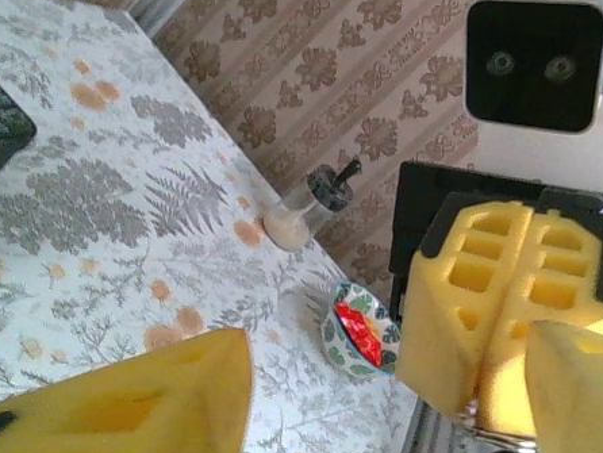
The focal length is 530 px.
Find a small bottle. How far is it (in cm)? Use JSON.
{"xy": [321, 196], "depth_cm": 65.8}
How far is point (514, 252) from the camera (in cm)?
13.6
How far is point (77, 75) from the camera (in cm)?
60.4
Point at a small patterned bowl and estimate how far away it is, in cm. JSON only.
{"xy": [338, 346], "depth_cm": 58.2}
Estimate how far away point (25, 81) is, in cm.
52.7
